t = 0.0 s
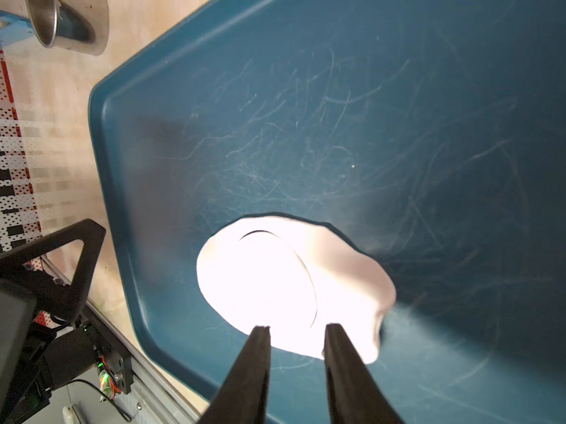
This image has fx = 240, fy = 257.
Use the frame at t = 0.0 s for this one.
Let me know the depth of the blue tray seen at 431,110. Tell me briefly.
Approximately 8.8 centimeters.
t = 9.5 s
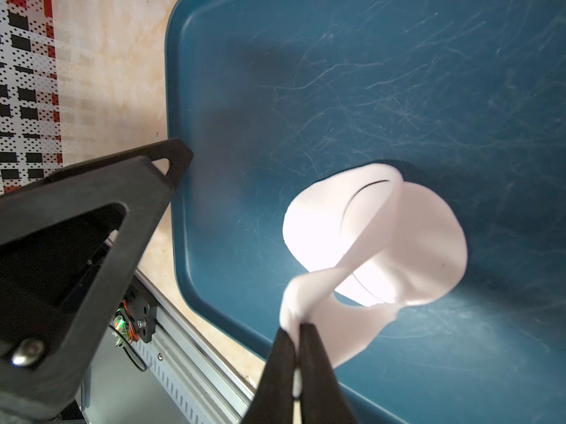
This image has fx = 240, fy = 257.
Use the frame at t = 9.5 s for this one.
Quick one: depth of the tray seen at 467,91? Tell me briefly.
Looks like 10.4 centimeters.
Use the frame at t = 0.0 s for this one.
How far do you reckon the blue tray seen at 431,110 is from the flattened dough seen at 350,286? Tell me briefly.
It comes to 8.2 centimeters.
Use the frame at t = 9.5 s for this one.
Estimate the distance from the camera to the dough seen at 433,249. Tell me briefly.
The camera is 11.8 centimeters from the dough seen at 433,249.
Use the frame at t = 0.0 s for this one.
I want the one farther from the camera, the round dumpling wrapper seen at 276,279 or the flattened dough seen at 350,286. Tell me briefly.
the round dumpling wrapper
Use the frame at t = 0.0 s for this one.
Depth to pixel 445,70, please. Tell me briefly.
About 8.3 centimeters.
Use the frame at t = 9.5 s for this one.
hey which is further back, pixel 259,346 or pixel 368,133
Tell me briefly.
Pixel 259,346 lies farther out.
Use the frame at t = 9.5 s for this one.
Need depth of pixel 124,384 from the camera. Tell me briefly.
Looks like 43.3 centimeters.
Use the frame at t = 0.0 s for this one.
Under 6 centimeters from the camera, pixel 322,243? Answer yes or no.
no
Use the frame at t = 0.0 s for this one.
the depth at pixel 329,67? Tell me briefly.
It's roughly 10.7 centimeters from the lens.
